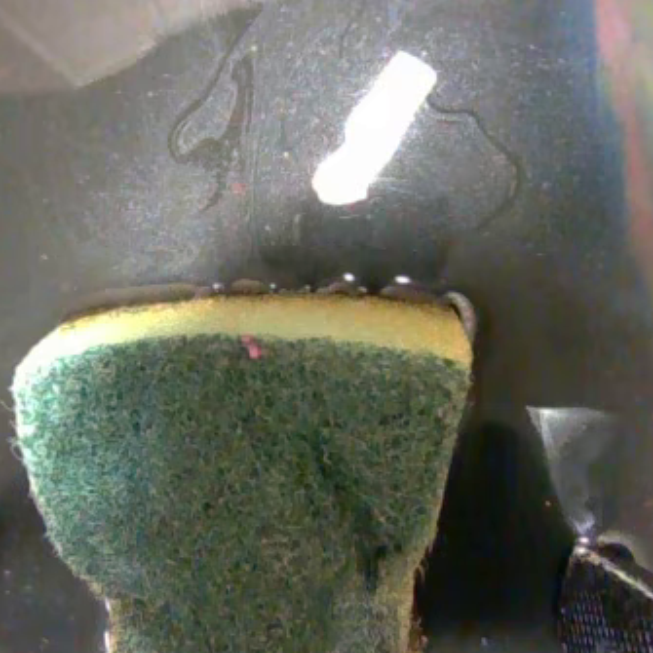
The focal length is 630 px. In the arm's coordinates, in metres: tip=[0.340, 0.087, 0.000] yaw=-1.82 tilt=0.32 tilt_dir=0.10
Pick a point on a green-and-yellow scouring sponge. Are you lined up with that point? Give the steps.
Green-and-yellow scouring sponge: pixel (244, 505)
Where the gripper would land: (254, 576)
Gap right in the image ~ 0.001 m
Gap up in the image ~ 0.018 m
Image right, in the arm's axes = (cos(yaw), sin(yaw)) = (cos(-1.82), sin(-1.82)) = (-0.247, -0.969)
Image up, in the arm's axes = (-sin(yaw), cos(yaw)) = (0.969, -0.247)
Move = gap right * image right + gap up * image up = 0.001 * (-0.247, -0.969) + 0.018 * (0.969, -0.247) = (0.017, -0.005) m
Target = tip + move = (0.340, 0.087) + (0.017, -0.005) = (0.357, 0.082) m
Distance to move = sqrt(0.017**2 + (-0.005)**2) = 0.018 m
Lined up (within 0.02 m)? 0.018 < 0.02, so yes
